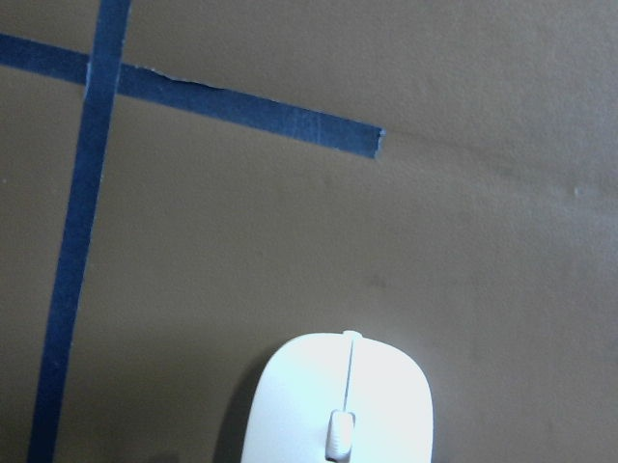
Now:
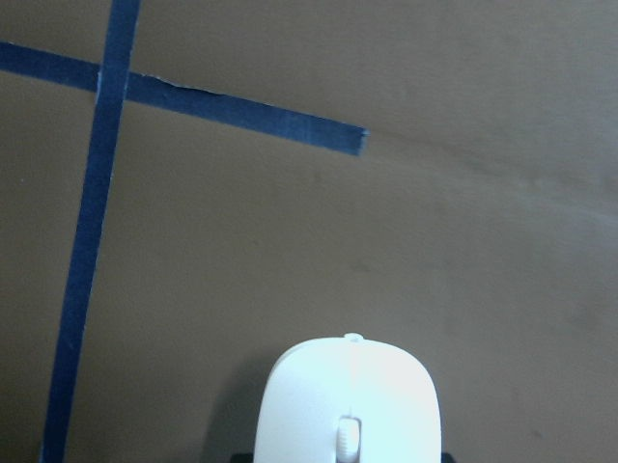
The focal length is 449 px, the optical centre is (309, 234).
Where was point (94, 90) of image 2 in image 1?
[82, 82]
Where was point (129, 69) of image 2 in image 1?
[122, 61]
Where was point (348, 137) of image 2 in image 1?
[362, 137]
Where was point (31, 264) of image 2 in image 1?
[13, 273]
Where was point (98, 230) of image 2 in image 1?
[85, 236]
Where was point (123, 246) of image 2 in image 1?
[113, 255]
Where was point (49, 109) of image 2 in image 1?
[34, 104]
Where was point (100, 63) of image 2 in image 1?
[90, 53]
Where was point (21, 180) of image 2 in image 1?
[3, 182]
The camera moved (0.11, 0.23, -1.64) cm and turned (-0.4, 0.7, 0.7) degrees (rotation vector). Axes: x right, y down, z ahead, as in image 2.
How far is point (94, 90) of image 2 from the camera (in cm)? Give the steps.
Match in image 1: (82, 82)
Lens distortion: small
Without the rotation = (82, 82) rotated by (0.4, -0.7, -0.7) degrees = (73, 80)
Disparity in x = 73 - 94 = -21 px
Pixels from centre = 73 - 309 = -236 px
Depth = (focal length * move right - pixels from centre * move ahead) / disparity = (449 * 0.11 - (-236) * (-1.64)) / (-21) = (49.39 - 387.04) / (-21) = -337.65 / (-21) = 16.1 cm
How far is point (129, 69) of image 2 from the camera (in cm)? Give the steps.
Match in image 1: (122, 61)
Lens distortion: small
Without the rotation = (122, 61) rotated by (0.4, -0.7, -0.7) degrees = (113, 59)
Disparity in x = 113 - 129 = -16 px
Pixels from centre = 113 - 309 = -196 px
Depth = (focal length * move right - pixels from centre * move ahead) / disparity = (449 * 0.11 - (-196) * (-1.64)) / (-16) = (49.39 - 321.44) / (-16) = -272.05 / (-16) = 17.0 cm
